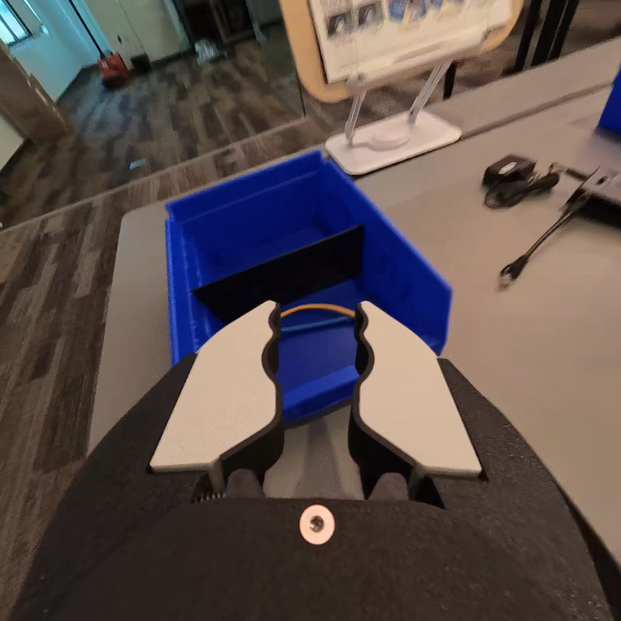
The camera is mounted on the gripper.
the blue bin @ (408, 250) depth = 24cm
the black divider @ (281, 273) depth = 32cm
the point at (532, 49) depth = 248cm
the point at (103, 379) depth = 35cm
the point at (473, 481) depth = 6cm
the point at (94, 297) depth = 170cm
